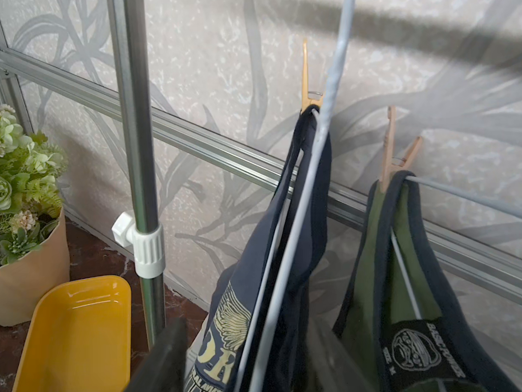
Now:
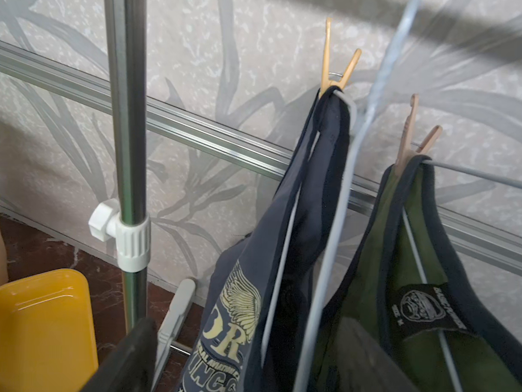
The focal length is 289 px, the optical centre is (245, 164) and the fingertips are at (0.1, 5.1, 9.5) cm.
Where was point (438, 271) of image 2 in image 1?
[431, 303]
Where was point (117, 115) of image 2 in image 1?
[128, 134]
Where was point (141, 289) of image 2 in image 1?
[158, 297]
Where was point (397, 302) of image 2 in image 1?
[388, 343]
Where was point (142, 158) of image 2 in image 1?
[151, 173]
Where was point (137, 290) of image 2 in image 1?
[154, 298]
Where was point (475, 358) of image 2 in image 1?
out of view
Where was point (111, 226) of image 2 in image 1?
[129, 233]
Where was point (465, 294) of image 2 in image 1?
[462, 332]
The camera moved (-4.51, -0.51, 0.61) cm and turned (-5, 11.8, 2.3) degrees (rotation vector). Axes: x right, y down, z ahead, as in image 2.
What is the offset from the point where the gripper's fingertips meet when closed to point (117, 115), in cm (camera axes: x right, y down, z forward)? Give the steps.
Match in image 1: (128, 134)
Lens distortion: small
Without the rotation = (128, 134) rotated by (5, -11.8, -2.3) degrees = (47, 110)
Parallax in x = 47 - 117 = -70 px
Pixels from centre = 47 - 245 = -198 px
Depth = (focal length * move right - pixels from centre * move ahead) / parallax = (289 * (-4.51) - (-198) * 0.61) / (-70) = (-1303.39 - (-120.78)) / (-70) = -1182.61 / (-70) = 16.9 cm
Right of the camera ~ -7.5 cm
Down from the camera ~ -2.7 cm
From the fingertips = (right, down, depth) - fingertips = (-7.5, -2.7, 16.9) - (0.1, 5.1, 9.5) = (-7.6, -7.8, 7.4) cm
If I closed now, would that point be between the fingertips? no
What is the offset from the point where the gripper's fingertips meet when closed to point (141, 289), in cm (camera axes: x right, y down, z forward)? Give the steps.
Match in image 1: (158, 297)
Lens distortion: small
Without the rotation = (158, 297) rotated by (5, -11.8, -2.3) degrees = (98, 282)
Parallax in x = 98 - 141 = -43 px
Pixels from centre = 98 - 245 = -147 px
Depth = (focal length * move right - pixels from centre * move ahead) / parallax = (289 * (-4.51) - (-147) * 0.61) / (-43) = (-1303.39 - (-89.67)) / (-43) = -1213.72 / (-43) = 28.2 cm
Right of the camera ~ -10.0 cm
Down from the camera ~ 11.3 cm
From the fingertips = (right, down, depth) - fingertips = (-10.0, 11.3, 28.2) - (0.1, 5.1, 9.5) = (-10.1, 6.2, 18.7) cm
If I closed now, would that point be between the fingertips? no
